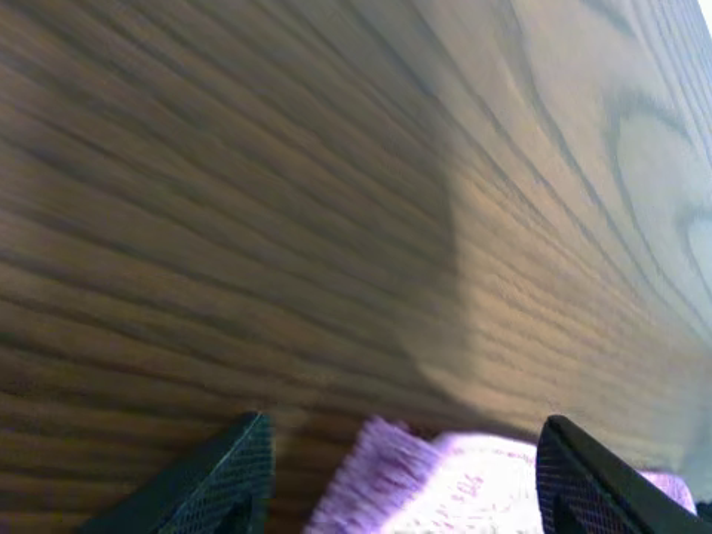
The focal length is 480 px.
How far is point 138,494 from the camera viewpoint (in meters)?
0.06

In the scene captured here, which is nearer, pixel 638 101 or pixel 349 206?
pixel 349 206

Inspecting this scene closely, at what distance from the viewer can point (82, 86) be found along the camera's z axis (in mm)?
76

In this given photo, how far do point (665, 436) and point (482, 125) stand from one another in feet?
0.79

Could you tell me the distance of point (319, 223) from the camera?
4.09 inches

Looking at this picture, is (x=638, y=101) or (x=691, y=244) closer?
(x=638, y=101)

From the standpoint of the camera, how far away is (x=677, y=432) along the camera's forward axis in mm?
278

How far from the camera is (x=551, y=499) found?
0.275 feet

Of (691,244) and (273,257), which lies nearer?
(273,257)

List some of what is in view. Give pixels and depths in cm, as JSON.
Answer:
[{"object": "cloth", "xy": [476, 482], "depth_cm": 14.3}]

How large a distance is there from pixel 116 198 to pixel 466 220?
0.09m

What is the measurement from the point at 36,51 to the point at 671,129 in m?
0.25

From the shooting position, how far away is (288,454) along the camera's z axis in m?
0.10

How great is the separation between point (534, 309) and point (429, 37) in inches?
3.68

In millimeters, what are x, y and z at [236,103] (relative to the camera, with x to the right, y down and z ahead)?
(-22, -30, 90)

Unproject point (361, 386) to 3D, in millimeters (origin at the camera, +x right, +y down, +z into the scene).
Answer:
(1, 29, 116)

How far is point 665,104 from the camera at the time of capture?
0.705 feet

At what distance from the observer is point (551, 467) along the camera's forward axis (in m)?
0.08
